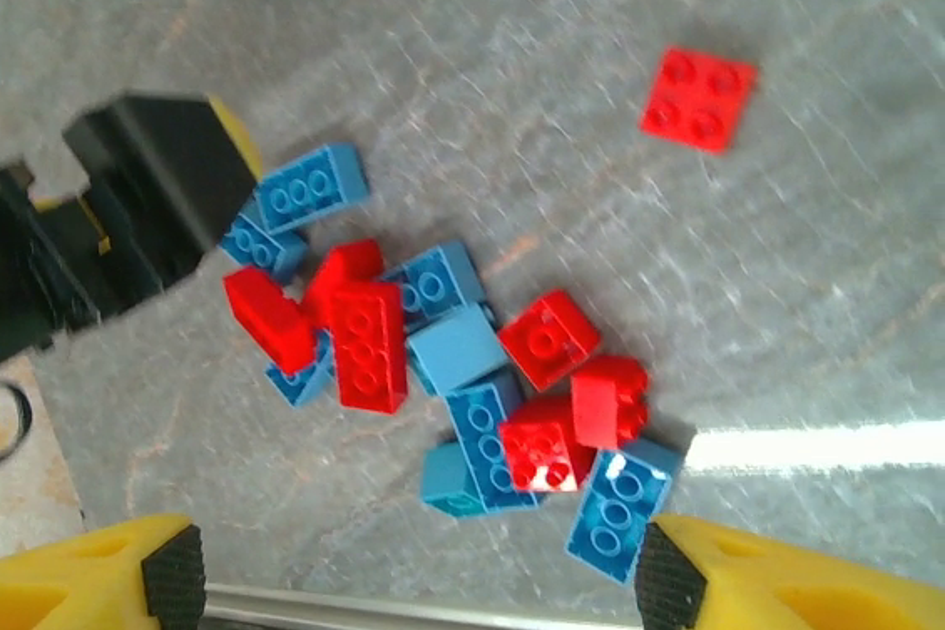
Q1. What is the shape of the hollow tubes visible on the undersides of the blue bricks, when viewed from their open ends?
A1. Circular

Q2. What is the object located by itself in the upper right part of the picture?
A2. A red toy building brick

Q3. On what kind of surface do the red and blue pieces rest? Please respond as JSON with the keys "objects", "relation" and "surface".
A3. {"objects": "red and blue pieces", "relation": "on", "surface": "gray streaked surface"}

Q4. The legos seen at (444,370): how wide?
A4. roughly 42 mm

